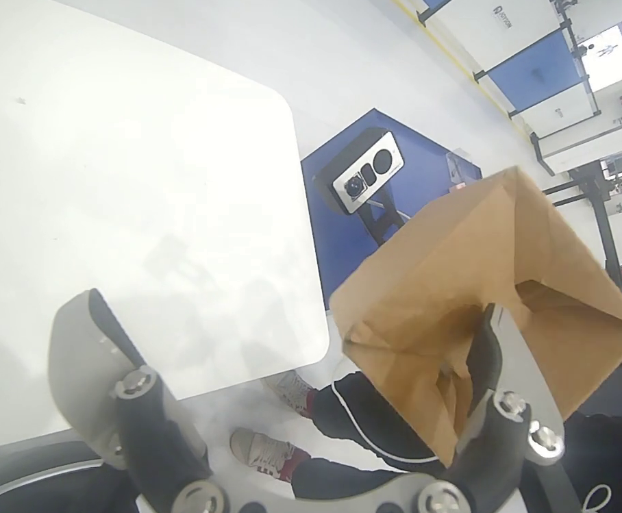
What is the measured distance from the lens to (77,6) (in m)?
1.239

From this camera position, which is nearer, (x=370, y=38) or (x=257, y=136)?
(x=257, y=136)

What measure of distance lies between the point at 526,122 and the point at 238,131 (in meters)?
6.227

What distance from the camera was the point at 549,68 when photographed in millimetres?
4204

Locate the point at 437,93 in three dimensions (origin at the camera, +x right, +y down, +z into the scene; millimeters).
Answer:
(1277, -1647, 3397)

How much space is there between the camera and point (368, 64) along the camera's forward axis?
2.581m

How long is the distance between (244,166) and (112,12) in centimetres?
121.1

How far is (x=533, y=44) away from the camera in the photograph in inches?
152.33

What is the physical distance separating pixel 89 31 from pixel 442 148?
86.7cm

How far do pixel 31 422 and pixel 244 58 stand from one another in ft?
5.966

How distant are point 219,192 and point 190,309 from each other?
21.7 cm

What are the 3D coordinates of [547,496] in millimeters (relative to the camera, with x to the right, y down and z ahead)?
(55, 55, 65)

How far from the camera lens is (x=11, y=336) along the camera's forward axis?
35.8cm

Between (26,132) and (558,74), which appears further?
(558,74)

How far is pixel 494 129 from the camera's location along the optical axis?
4.496m

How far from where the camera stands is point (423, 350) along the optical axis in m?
0.125

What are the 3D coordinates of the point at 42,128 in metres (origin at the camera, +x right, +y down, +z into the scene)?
(-0.352, -0.168, 0.443)

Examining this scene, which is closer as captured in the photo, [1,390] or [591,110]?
[1,390]

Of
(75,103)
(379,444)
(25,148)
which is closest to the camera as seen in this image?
(25,148)

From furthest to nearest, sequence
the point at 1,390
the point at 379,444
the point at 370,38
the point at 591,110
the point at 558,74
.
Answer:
1. the point at 591,110
2. the point at 558,74
3. the point at 370,38
4. the point at 379,444
5. the point at 1,390

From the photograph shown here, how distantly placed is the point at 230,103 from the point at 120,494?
2.305 feet

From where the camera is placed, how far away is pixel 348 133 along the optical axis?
0.783 meters

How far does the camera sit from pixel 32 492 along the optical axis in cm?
59.7
